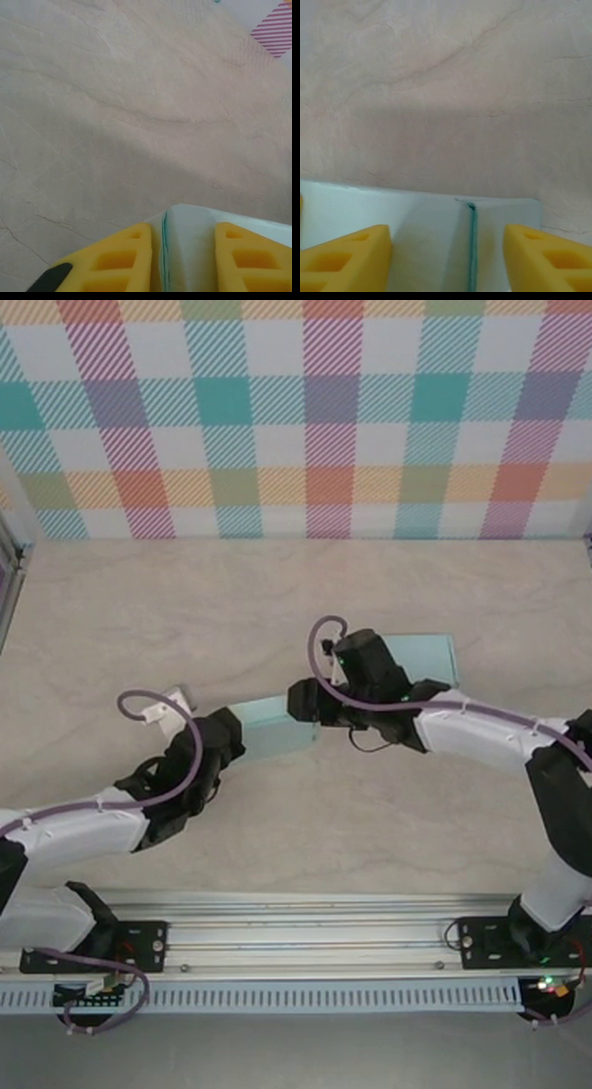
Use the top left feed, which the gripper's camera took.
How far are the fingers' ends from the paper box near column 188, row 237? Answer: 1.3 centimeters
